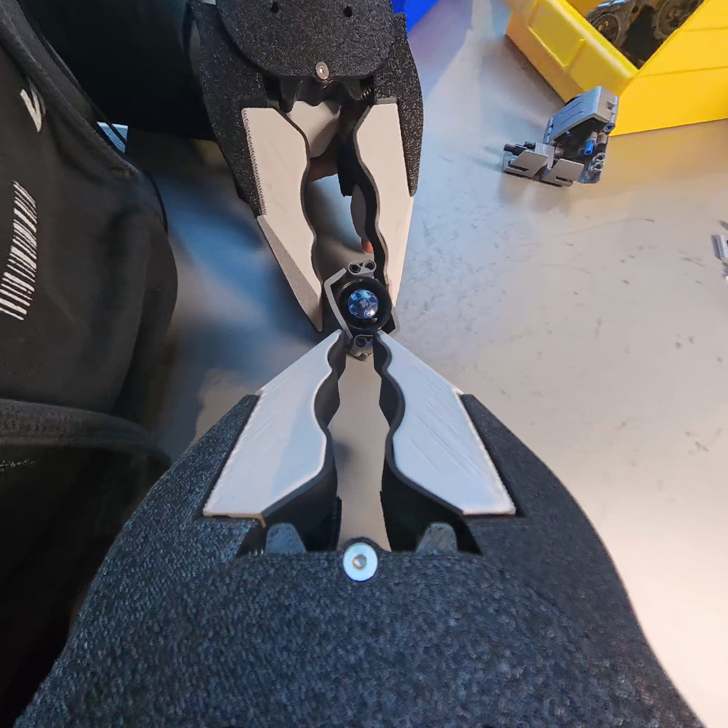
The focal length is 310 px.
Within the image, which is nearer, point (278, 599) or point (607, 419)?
point (278, 599)

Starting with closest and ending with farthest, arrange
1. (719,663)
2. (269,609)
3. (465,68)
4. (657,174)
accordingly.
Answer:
(269,609), (719,663), (657,174), (465,68)

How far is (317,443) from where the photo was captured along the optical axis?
0.078 metres

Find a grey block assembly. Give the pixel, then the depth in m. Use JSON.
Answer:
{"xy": [563, 145], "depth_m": 0.254}

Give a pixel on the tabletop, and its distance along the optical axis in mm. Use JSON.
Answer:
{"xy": [551, 315], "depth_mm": 208}

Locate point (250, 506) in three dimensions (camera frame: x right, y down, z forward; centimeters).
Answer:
(-2.4, 3.0, 6.4)

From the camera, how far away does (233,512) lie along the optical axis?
0.063m

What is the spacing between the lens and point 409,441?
0.079 meters

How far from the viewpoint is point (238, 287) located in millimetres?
197

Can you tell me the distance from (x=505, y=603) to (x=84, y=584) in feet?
0.591

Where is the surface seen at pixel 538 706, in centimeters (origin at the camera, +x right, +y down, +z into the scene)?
(2.2, 4.3, 3.8)

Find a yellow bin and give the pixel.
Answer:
[630,59]

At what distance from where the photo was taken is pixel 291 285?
0.521ft

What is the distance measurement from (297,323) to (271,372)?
3.5 centimetres

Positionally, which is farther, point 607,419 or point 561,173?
point 561,173

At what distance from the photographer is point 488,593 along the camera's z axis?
0.048 metres

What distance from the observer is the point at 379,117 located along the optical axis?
0.145 metres

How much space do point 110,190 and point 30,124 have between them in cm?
3.8

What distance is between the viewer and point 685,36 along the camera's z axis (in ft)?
0.697

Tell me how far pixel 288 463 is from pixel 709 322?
0.992 ft
